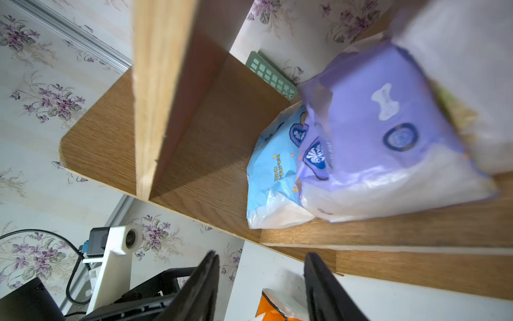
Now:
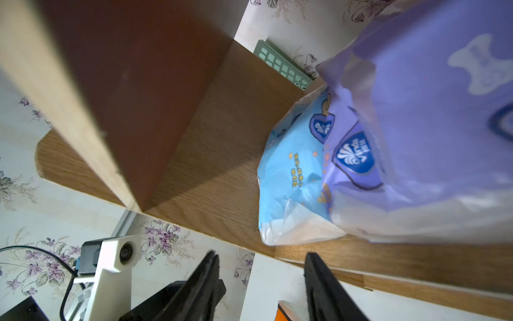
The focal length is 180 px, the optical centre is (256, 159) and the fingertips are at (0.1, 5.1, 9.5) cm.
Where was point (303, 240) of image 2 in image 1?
[283, 225]
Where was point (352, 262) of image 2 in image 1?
[317, 238]
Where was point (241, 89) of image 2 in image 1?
[235, 97]
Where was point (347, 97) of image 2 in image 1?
[312, 115]
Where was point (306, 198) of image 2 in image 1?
[284, 188]
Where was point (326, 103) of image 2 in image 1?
[304, 115]
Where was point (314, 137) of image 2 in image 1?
[292, 142]
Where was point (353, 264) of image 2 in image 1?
[318, 240]
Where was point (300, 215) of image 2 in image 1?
[279, 201]
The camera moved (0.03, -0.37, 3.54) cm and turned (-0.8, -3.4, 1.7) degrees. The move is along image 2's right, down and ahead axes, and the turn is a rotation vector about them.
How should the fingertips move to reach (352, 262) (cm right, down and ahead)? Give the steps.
Match in image 1: (317, 238)
Lens distortion: small
With the camera's turn undone = (317, 238) rotated by (0.8, 3.4, -1.7) degrees = (331, 235)
Disparity in y = 235 - 262 = -27 px
Pixels from centre = 235 - 159 = 76 px
Depth = (focal length · move down - pixels from centre · move ahead) / disparity = (180 · (-0.37) - 76 · 3.54) / (-27) = (-66.6 - 269.04) / (-27) = -335.64 / (-27) = 12.4 cm
Right of the camera ≈ 6.6 cm
Down from the camera ≈ 6.6 cm
From the fingertips = (right, down, depth) - fingertips = (6.6, 6.6, 12.4) - (0.1, 5.1, 9.5) = (6.5, 1.5, 2.9) cm
If I closed now, would that point be between the fingertips? no
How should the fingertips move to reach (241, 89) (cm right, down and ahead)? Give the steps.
Match in image 1: (235, 97)
Lens distortion: small
With the camera's turn undone = (235, 97) rotated by (0.8, 3.4, -1.7) degrees = (244, 95)
Disparity in y = 95 - 89 = 6 px, too small to triangulate
Depth by eye ≈ 25.5 cm
Right of the camera ≈ -2.1 cm
Down from the camera ≈ -9.3 cm
From the fingertips = (right, down, depth) - fingertips = (-2.1, -9.3, 25.5) - (0.1, 5.1, 9.5) = (-2.2, -14.4, 16.0) cm
If I closed now, would that point be between the fingertips? no
